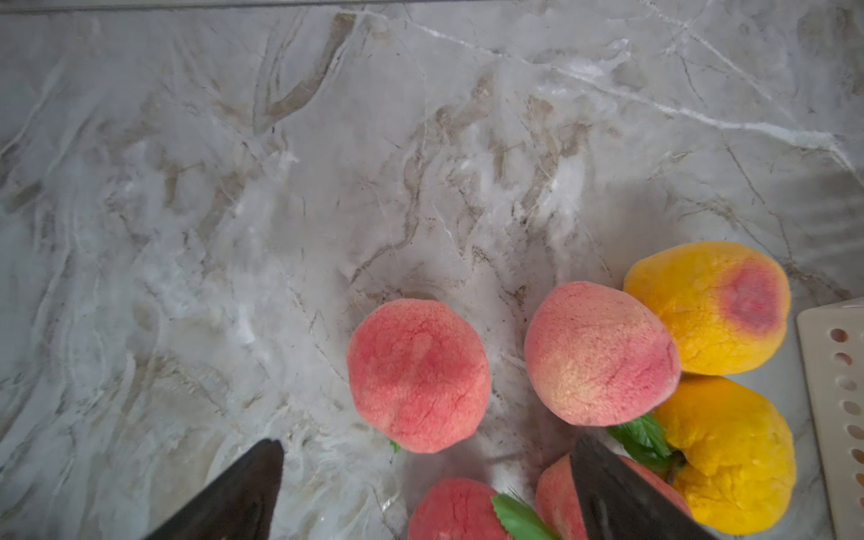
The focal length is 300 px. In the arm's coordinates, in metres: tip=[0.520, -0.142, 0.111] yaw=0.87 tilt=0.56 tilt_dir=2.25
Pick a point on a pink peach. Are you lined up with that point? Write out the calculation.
Pink peach: at (419, 376)
Going straight down, the gripper lands at: (418, 417)
Gap right in the image ~ 0.001 m
Gap up in the image ~ 0.016 m
Image right, in the arm's axes = (cos(yaw), sin(yaw)) = (cos(0.87), sin(0.87)) = (0.645, 0.764)
Image up, in the arm's axes = (-sin(yaw), cos(yaw)) = (-0.764, 0.645)
Move = gap right * image right + gap up * image up = 0.001 * (0.645, 0.764) + 0.016 * (-0.764, 0.645) = (-0.012, 0.011) m
Goal = tip + move = (0.520, -0.142) + (-0.012, 0.011) = (0.508, -0.131) m
Distance to move = sqrt((-0.012)**2 + 0.011**2) = 0.016 m
Lined up (within 0.02 m)? 0.016 < 0.02, so yes
